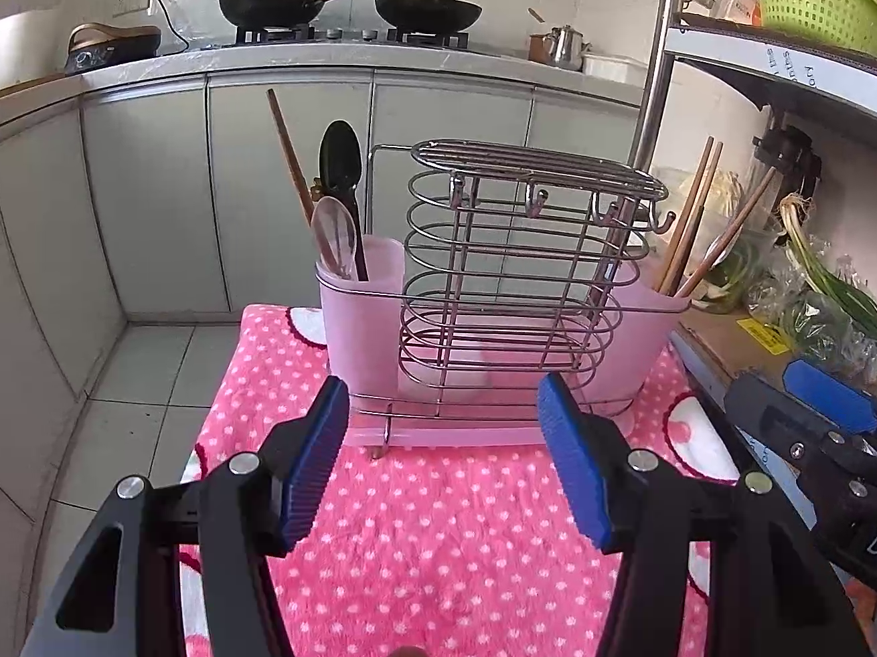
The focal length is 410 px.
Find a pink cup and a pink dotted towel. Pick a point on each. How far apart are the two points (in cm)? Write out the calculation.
Pink cup: at (362, 325), depth ≈ 25.8 cm
Pink dotted towel: at (455, 551), depth ≈ 25.0 cm
Offset across the image ≈ 17.6 cm
Depth offset = 25.8 - 25.0 = 0.8 cm
Straight-line distance = √(offset across the image² + depth offset²) = √(17.6² + 0.8²) = 17.6 cm
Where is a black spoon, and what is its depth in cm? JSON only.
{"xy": [340, 150], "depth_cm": 25.5}
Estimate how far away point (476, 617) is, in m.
0.207
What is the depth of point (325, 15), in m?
1.172
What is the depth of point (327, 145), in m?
0.248
